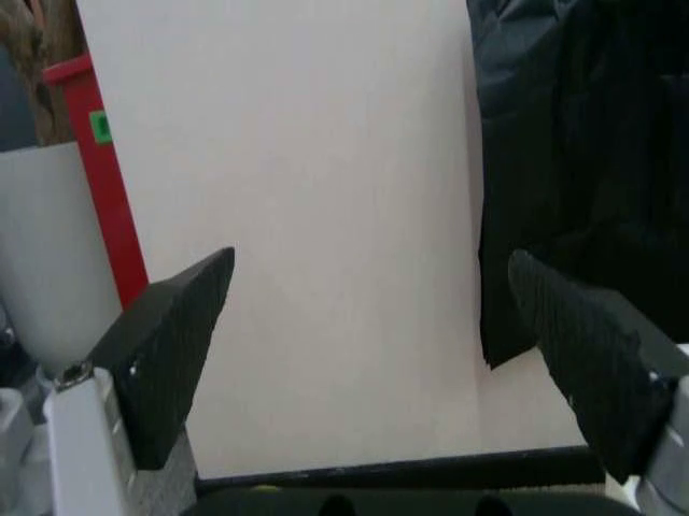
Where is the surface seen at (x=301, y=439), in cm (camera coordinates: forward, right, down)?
(56.2, -6.6, 21.7)

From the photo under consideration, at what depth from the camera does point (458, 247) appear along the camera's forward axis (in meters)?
0.470

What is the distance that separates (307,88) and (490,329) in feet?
1.050

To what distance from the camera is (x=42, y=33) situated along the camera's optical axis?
0.737m

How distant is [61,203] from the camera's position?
0.677 meters

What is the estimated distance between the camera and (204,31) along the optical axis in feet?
1.371

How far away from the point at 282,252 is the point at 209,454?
304 millimetres

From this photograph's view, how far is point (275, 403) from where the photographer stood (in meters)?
0.548

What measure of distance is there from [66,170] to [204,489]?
52.5cm

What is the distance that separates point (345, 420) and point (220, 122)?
0.374 meters

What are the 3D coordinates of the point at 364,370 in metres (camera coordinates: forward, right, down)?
(0.525, 0.032, 0.125)

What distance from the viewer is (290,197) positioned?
0.464 m

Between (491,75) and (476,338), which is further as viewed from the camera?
(476,338)

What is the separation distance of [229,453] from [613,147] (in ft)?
2.052

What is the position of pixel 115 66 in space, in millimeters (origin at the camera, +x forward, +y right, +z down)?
(432, -284, -181)

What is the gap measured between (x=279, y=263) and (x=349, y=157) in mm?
147

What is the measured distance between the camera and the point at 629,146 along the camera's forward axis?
1.292 ft

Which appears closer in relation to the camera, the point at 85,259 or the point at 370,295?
the point at 370,295

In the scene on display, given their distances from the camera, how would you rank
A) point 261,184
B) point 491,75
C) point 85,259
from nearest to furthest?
point 491,75 → point 261,184 → point 85,259

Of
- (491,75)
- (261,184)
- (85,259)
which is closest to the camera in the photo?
(491,75)

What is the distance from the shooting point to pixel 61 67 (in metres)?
0.571

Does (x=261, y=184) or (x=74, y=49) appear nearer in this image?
(x=261, y=184)

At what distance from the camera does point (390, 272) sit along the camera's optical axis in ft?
1.586
